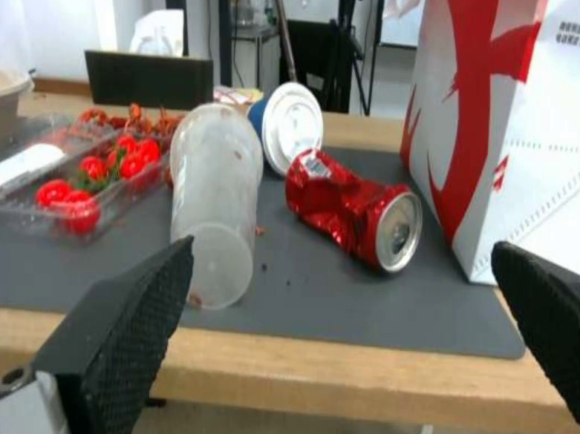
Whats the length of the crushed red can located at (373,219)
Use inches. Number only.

6

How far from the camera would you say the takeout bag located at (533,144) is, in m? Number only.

0.28

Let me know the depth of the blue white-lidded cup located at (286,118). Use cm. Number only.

47

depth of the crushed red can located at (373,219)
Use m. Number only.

0.30

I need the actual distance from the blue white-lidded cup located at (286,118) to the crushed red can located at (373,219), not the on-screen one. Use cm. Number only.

22

